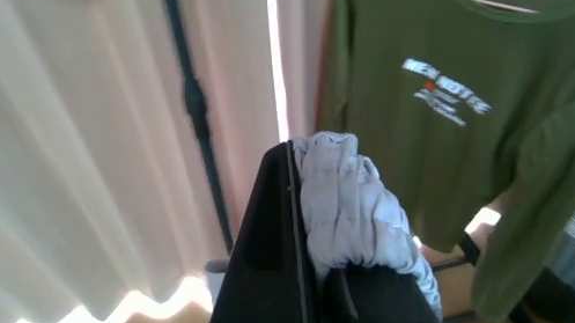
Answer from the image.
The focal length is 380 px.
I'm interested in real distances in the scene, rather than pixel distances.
The spot at (94, 244) to the spot at (234, 38), how far?
69.0 centimetres
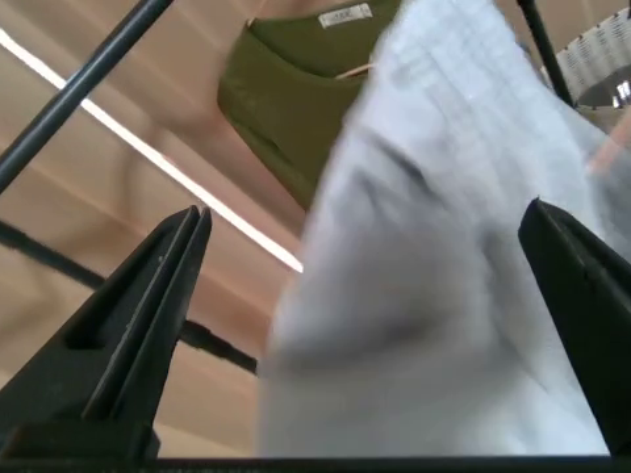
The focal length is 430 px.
The spot at (104, 263) to the spot at (149, 50), how far?
33.3 centimetres
